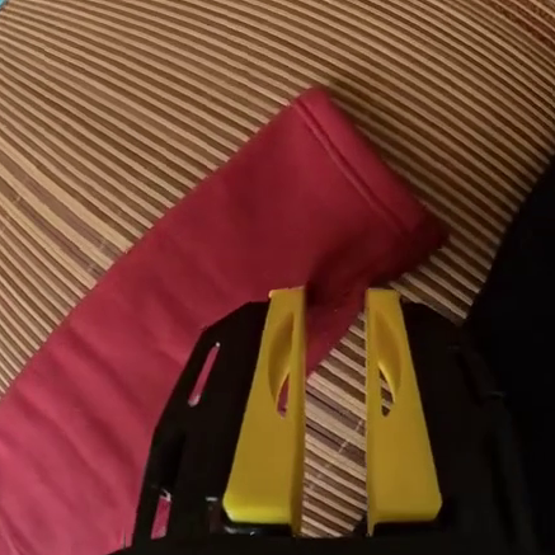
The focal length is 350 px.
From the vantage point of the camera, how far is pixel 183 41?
174mm

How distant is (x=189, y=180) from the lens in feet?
0.558

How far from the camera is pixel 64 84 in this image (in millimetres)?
188

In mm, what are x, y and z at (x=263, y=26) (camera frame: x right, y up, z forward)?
(-12, 134, 165)

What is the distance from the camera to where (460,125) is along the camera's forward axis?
0.480 feet

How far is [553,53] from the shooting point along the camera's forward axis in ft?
0.455

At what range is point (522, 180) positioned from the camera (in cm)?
14.2

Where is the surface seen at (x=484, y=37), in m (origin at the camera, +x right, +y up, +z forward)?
(0.106, 0.133, 0.146)

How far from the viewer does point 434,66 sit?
0.151 metres

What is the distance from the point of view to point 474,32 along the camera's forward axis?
14.7 cm

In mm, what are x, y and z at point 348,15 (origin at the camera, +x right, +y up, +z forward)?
(33, 139, 157)

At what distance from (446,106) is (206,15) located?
0.142m

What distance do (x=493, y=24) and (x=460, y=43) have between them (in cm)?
2.8

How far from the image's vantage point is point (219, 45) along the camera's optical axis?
17.0cm
